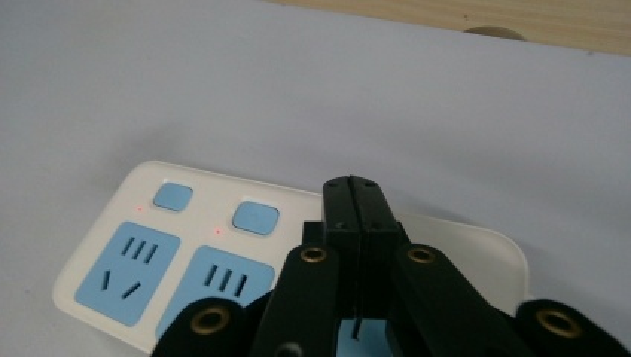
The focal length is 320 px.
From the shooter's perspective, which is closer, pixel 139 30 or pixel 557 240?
pixel 557 240

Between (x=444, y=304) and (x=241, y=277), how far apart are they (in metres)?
0.07

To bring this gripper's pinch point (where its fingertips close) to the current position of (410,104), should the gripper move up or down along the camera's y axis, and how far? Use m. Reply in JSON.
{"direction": "up", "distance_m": 0.045}

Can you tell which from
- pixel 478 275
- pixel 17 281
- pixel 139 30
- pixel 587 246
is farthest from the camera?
pixel 139 30

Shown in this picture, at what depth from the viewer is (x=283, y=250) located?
11.3 cm

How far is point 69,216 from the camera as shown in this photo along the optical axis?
0.19 meters

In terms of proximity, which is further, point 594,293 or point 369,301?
point 594,293

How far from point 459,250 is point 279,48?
175 mm

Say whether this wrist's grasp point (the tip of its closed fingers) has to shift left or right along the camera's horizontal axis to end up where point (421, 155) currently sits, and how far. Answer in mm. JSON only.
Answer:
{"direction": "right", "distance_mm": 42}

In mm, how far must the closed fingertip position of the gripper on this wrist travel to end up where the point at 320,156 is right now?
56

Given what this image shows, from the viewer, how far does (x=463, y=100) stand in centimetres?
16.3

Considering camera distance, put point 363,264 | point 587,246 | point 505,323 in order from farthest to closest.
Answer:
point 587,246 → point 363,264 → point 505,323

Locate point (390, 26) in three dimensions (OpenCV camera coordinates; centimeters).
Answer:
(4.8, -9.6, 20.3)

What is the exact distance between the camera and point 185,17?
0.882ft

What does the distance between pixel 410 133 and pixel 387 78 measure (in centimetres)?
4.1

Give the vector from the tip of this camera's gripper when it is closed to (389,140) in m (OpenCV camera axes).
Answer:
(0.028, -0.025, 0.048)

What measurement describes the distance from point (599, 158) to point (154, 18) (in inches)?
12.82

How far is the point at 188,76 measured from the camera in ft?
0.74

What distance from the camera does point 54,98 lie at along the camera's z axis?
0.26m

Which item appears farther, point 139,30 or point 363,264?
point 139,30

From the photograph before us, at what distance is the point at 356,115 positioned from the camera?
173 mm

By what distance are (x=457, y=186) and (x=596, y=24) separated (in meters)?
0.15

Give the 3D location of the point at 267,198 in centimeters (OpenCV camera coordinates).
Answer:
(-1.9, 0.8, 12.6)

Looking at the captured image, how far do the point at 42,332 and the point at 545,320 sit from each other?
20.0 cm

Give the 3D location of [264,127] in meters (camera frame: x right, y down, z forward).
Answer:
(-0.029, -0.029, 0.185)

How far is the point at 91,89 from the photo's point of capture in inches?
9.76

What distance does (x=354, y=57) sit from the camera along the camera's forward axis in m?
0.20
